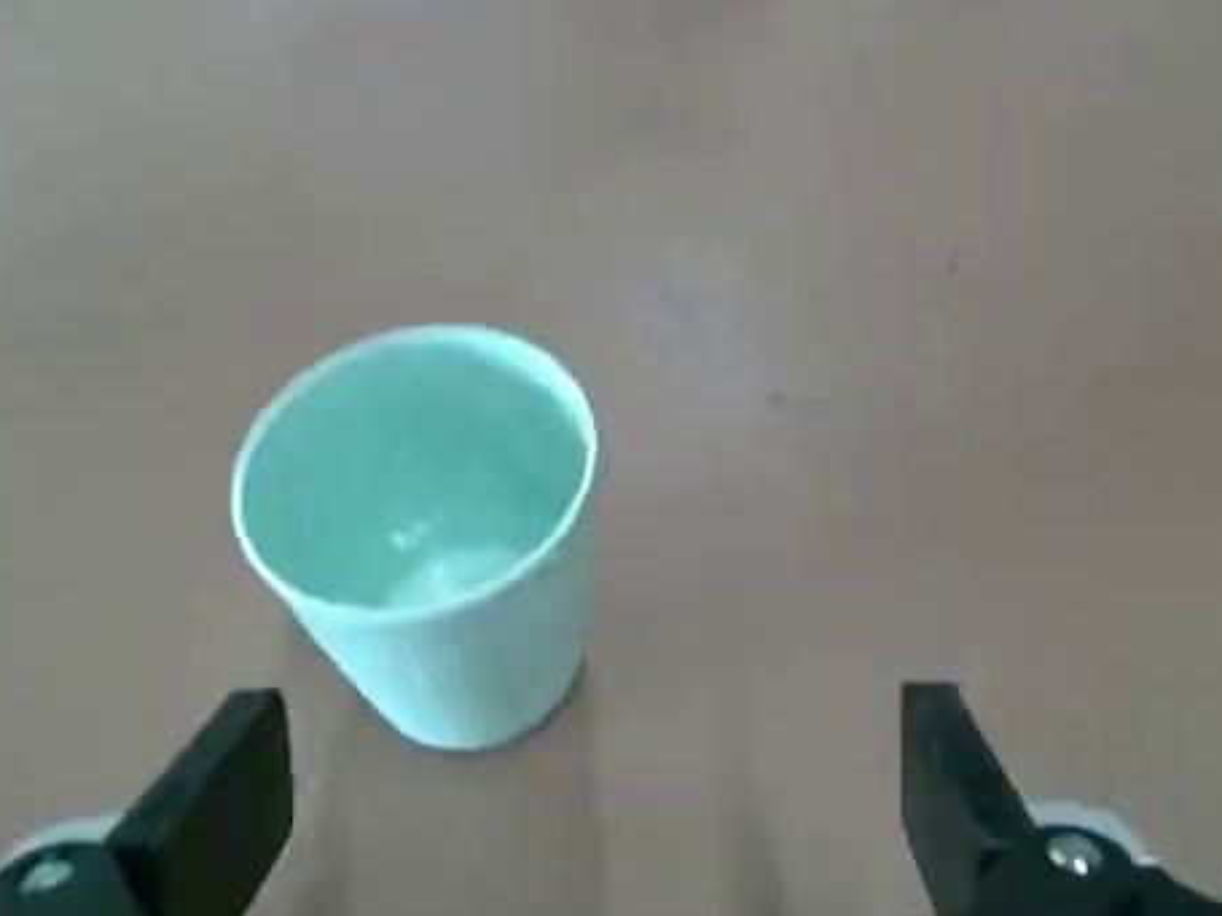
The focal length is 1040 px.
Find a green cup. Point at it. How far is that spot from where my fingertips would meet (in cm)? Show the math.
Where the fingertips would meet: pixel (604, 691), depth ≈ 15.6 cm
Green cup: pixel (423, 533), depth ≈ 28.0 cm
Forward = object depth - fingertip depth = 28.0 - 15.6 = 12.4 cm
Right of the fingertips ≈ -5.6 cm
Down from the fingertips ≈ 0.1 cm
Straight-line distance = sqrt(forward^2 + right^2 + down^2) = sqrt(12.4^2 + (-5.6)^2 + 0.1^2) = 13.6 cm
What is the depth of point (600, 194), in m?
0.419
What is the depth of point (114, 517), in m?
0.312
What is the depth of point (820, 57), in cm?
49.0
